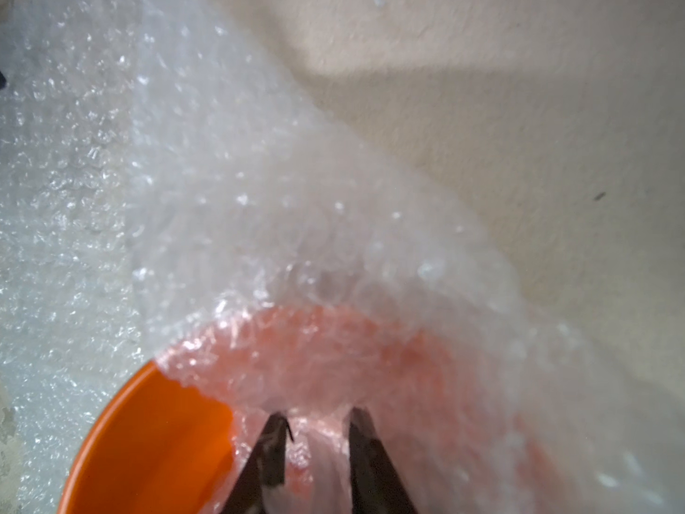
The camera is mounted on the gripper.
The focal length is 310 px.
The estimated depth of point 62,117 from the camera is 6 inches.
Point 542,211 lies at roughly 4 inches from the camera.
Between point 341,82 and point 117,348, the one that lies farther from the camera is point 117,348.
